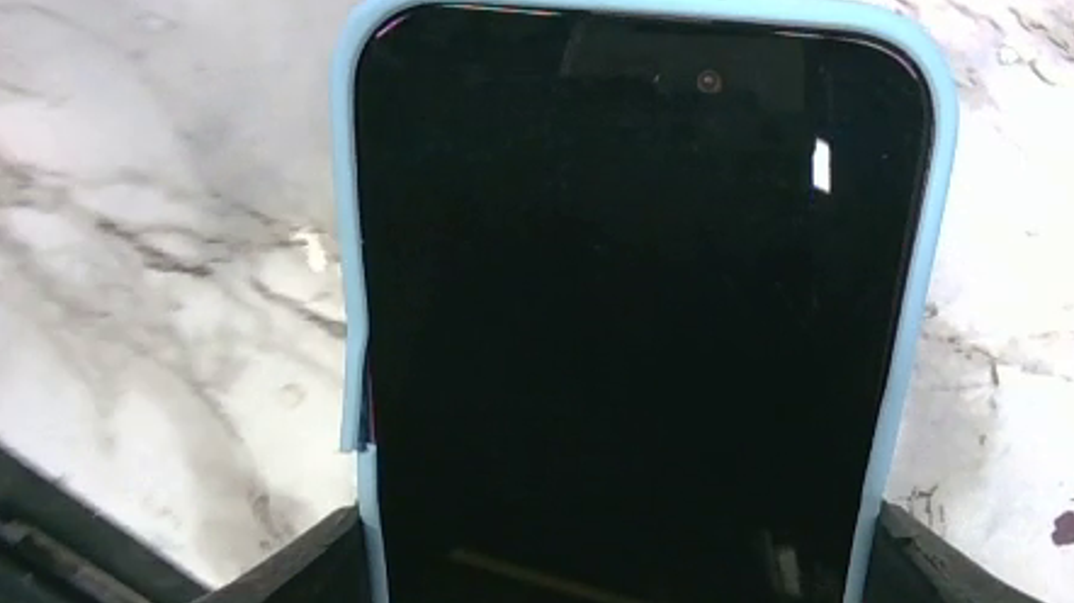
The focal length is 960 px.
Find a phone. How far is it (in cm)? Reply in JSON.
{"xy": [640, 210], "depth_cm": 11.6}
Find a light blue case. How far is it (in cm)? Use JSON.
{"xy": [795, 10], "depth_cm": 10.7}
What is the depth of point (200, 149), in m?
0.223
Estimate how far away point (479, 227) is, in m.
0.118
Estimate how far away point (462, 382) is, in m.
0.126
